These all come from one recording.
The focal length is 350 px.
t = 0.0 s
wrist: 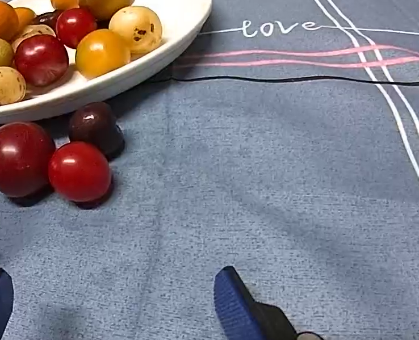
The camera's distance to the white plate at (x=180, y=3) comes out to 29 cm.
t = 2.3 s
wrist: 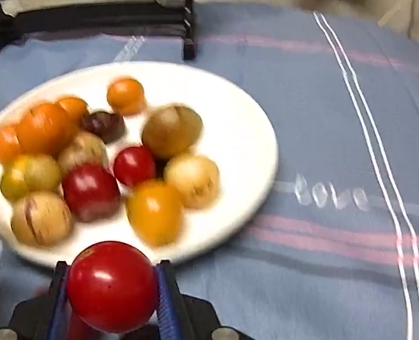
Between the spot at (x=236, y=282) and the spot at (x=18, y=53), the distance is 48 cm.
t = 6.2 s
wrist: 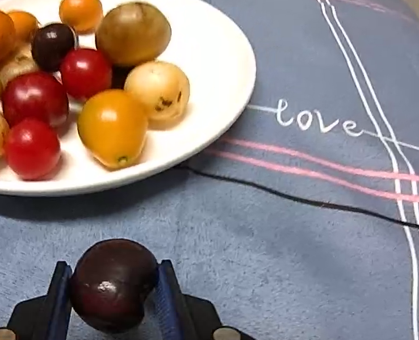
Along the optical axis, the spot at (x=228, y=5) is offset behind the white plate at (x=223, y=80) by 12 cm.
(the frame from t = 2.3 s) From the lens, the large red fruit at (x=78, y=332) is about 16 cm away.
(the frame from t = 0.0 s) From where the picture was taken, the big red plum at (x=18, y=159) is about 15 cm away.
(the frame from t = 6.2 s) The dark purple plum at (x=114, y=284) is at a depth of 10 cm.
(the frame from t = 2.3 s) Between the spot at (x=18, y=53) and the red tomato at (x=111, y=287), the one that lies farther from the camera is the spot at (x=18, y=53).
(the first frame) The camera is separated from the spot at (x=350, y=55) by 23 cm.
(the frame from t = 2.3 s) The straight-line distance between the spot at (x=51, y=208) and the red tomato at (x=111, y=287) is 13 cm.
